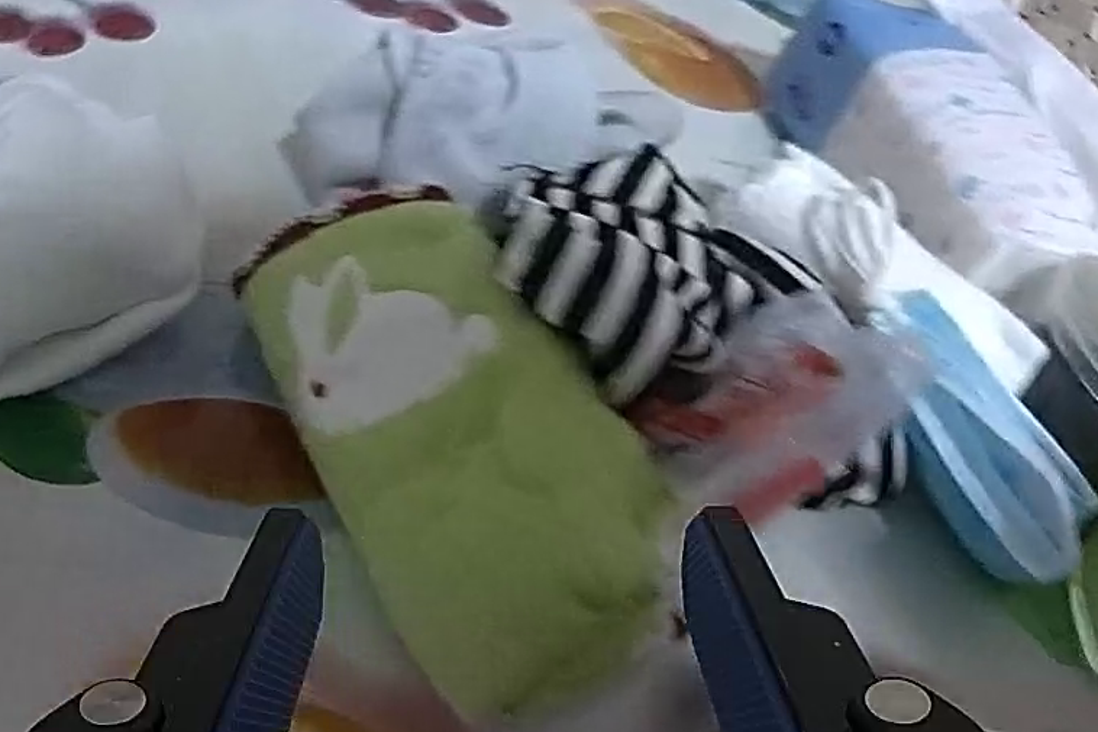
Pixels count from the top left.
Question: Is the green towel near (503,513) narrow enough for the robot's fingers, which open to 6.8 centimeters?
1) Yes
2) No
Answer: 1) Yes

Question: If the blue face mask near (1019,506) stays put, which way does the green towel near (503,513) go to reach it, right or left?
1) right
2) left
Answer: 1) right

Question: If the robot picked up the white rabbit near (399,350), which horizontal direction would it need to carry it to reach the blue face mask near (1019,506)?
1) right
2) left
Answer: 1) right

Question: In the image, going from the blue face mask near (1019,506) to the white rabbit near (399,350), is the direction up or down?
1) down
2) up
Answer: 2) up

